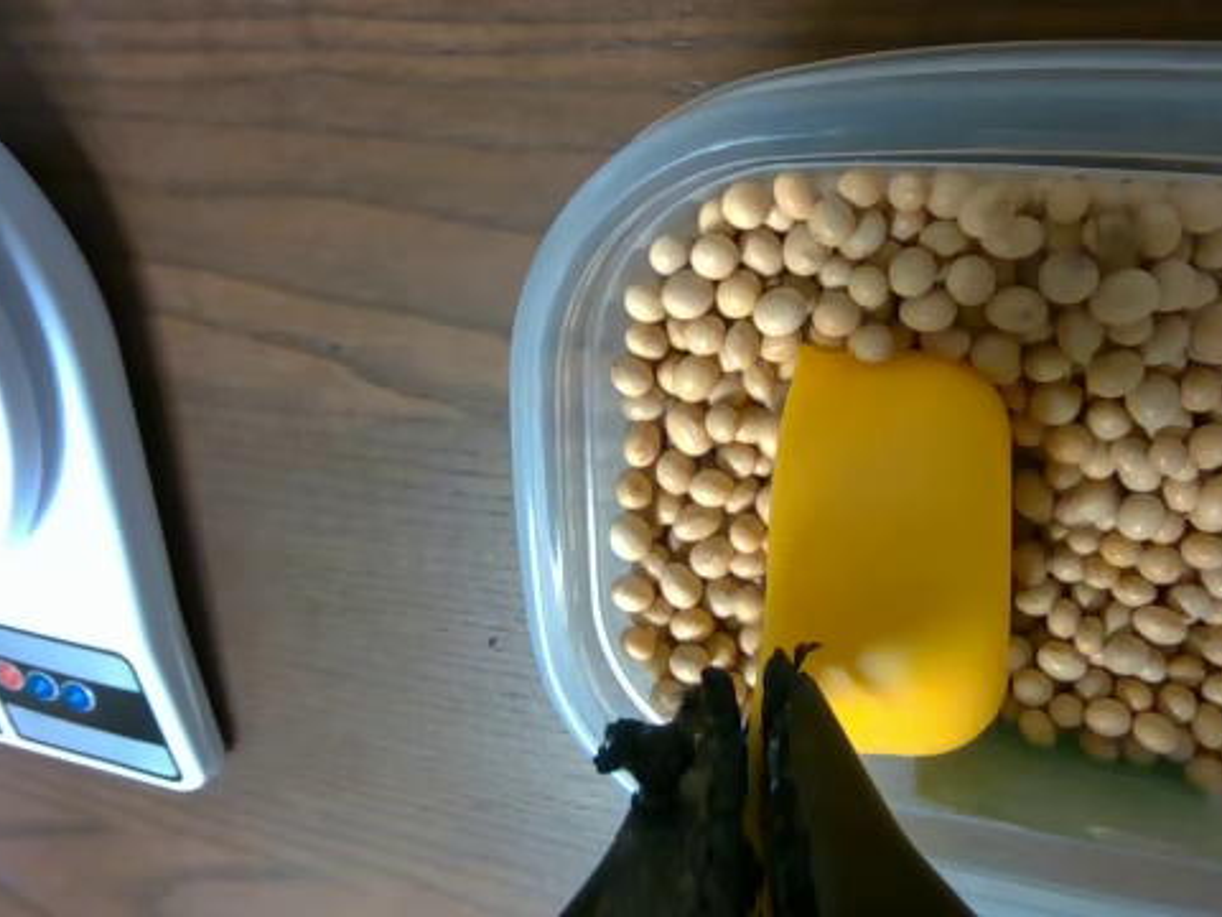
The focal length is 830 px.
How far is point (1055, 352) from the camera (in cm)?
12.0
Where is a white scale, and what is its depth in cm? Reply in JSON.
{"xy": [57, 663], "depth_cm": 24.9}
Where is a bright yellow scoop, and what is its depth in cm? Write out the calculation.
Location: (889, 538)
Endpoints: (880, 753), (899, 356)
Apparent size = sqrt((899 - 880)^2 + (753 - 356)^2) = 397 px
Physical size ≈ 5.7 cm
Depth = focal length * physical size / apparent size = 830 * 5.7 / 397 = 11.9 cm
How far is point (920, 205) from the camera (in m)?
0.113
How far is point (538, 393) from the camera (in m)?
0.117
